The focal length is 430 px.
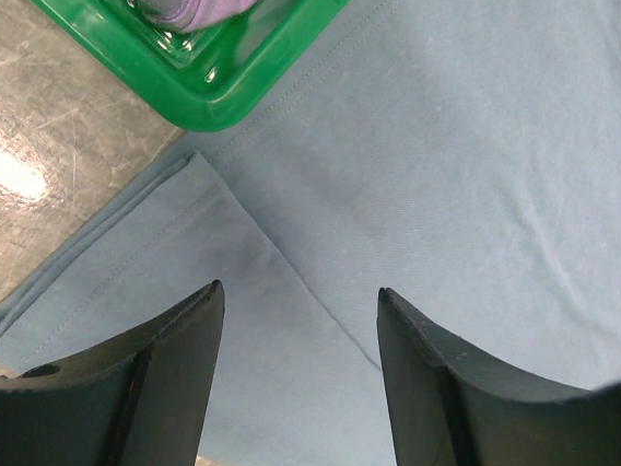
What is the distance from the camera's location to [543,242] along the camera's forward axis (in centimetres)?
32.1

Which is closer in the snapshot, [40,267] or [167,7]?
[167,7]

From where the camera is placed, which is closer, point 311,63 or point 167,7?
point 167,7

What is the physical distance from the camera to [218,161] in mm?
203

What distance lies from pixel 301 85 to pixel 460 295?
0.19 m

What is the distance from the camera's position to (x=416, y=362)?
9.2 cm

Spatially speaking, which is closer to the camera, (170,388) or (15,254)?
(170,388)

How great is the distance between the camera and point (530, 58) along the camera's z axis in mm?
253

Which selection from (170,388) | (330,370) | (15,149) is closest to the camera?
(170,388)

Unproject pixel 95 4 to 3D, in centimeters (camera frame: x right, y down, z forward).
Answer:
(-5.7, -6.0, 11.5)

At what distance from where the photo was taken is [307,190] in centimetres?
22.8

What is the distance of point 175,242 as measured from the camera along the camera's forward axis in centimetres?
20.9

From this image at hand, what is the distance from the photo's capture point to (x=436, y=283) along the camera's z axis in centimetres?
29.1

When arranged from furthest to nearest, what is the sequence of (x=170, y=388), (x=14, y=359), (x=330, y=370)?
(x=330, y=370)
(x=14, y=359)
(x=170, y=388)

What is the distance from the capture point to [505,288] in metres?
0.32

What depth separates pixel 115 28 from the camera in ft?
0.39

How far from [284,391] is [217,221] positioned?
0.416 feet

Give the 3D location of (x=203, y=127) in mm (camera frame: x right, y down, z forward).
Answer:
(-34, -33, 137)

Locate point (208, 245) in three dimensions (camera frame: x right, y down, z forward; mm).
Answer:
(-51, 6, 217)

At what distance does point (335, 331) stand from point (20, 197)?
0.18 m

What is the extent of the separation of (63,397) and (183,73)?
0.15 m

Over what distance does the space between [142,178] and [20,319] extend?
8.7 cm

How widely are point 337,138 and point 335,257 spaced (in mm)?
69
